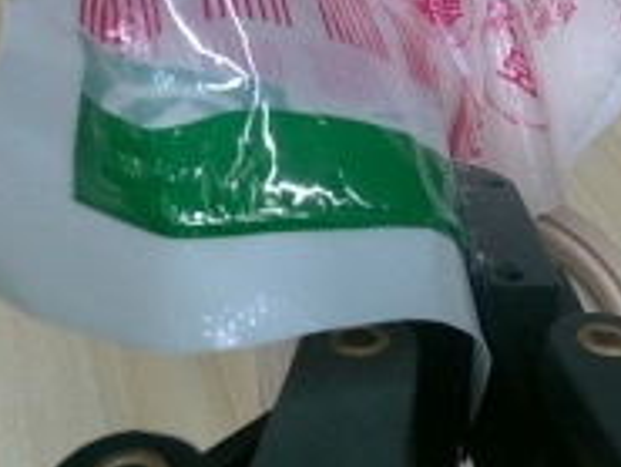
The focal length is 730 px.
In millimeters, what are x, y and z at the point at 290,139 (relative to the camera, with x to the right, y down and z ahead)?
(-2, -10, 79)

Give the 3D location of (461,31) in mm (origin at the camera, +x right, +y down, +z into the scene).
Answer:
(28, -37, 129)

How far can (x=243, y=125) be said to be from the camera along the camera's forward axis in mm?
78

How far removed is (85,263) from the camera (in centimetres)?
7.6

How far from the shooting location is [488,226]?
9.4cm

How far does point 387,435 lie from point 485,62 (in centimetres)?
8.8

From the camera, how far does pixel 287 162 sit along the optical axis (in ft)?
0.26

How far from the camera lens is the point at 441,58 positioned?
12.7 centimetres

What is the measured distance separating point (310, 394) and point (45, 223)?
0.105 feet

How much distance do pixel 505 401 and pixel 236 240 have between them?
0.04 meters

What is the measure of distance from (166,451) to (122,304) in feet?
0.05

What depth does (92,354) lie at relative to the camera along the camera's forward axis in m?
0.23

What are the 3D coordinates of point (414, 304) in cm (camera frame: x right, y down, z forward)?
(1.1, 0.7, 7.7)

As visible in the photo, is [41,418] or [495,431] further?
[41,418]

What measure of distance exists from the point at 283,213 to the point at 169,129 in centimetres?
1.5

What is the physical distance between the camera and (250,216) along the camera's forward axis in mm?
77

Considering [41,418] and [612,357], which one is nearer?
[612,357]

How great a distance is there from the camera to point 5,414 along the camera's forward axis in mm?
225

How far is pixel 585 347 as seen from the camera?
0.239 feet

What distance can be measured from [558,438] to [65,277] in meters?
0.05
